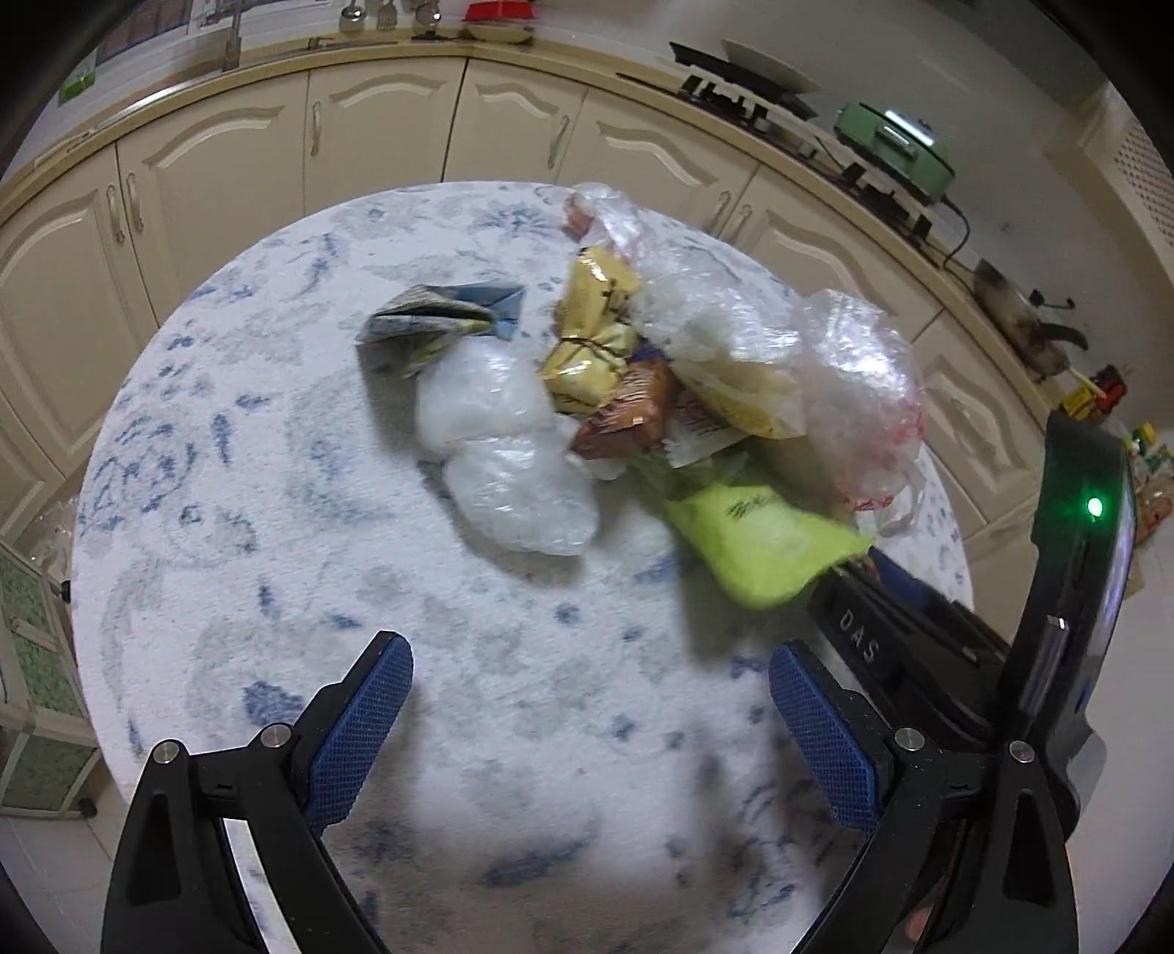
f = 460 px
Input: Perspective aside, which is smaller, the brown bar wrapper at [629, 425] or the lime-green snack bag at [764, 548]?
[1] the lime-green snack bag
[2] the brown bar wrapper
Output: 2
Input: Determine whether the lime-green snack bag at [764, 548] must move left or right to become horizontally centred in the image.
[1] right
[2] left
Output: 2
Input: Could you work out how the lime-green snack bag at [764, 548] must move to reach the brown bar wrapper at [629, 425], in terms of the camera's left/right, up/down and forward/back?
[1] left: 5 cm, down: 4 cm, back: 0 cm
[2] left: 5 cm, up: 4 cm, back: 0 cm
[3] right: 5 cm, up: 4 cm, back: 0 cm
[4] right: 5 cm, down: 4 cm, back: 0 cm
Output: 2
